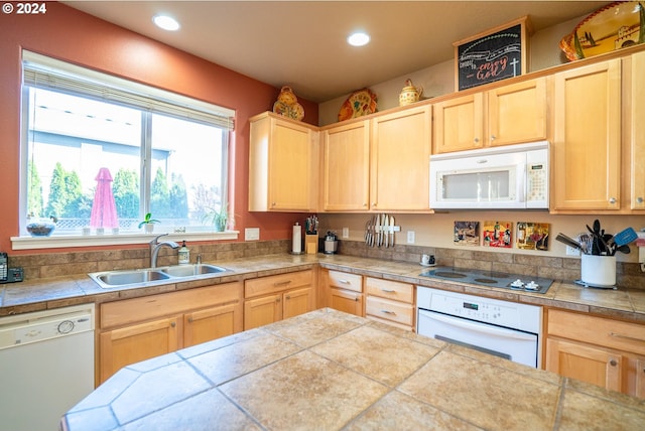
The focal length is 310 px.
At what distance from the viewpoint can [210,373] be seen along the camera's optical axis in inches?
32.2

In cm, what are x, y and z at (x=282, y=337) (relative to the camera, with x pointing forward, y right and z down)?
(107, -14, 42)

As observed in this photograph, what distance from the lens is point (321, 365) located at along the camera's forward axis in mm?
871

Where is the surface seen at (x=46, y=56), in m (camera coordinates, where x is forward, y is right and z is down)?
(1.92, -1.71, -0.99)

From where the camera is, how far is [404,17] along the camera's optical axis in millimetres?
2059

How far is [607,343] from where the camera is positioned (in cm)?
150

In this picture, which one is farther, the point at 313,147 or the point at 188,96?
the point at 313,147

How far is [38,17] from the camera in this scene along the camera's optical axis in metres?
1.88

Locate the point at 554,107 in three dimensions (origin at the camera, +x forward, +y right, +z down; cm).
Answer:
(190, 143, -67)

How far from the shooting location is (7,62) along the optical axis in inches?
70.5

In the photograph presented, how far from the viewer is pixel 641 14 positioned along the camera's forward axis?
1.78 metres

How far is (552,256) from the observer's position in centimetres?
213

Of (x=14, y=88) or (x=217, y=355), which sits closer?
(x=217, y=355)

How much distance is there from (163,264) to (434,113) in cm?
242

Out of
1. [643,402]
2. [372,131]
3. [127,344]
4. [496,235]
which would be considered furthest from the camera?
[372,131]

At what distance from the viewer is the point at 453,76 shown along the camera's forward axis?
103 inches

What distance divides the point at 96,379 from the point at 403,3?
2.75 metres

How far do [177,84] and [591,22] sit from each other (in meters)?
2.91

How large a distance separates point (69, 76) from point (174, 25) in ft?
2.50

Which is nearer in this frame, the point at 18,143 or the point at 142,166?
the point at 18,143

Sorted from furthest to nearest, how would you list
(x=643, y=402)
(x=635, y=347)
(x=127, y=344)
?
(x=127, y=344) → (x=635, y=347) → (x=643, y=402)

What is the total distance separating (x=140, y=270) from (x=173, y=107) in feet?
4.32

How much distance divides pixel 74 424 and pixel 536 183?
2.30 m
